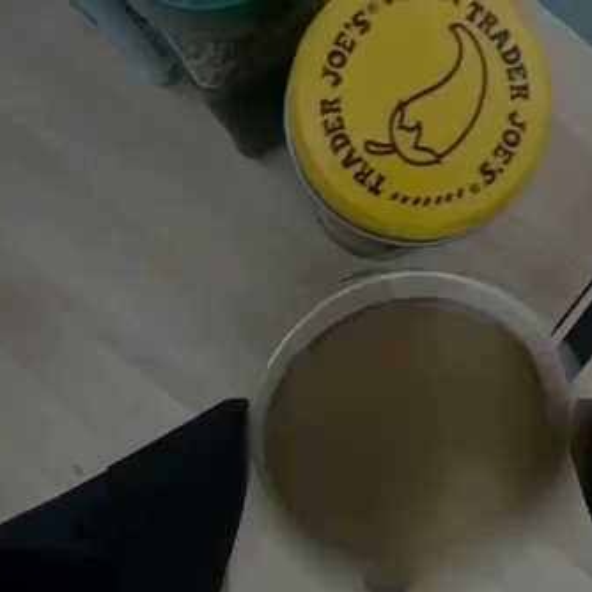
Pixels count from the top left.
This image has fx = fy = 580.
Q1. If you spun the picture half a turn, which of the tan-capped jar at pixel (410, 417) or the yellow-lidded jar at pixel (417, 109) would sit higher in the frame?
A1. The tan-capped jar.

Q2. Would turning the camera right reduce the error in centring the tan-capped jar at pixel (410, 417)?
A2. Yes.

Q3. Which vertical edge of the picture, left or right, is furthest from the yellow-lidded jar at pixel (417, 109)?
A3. Left.

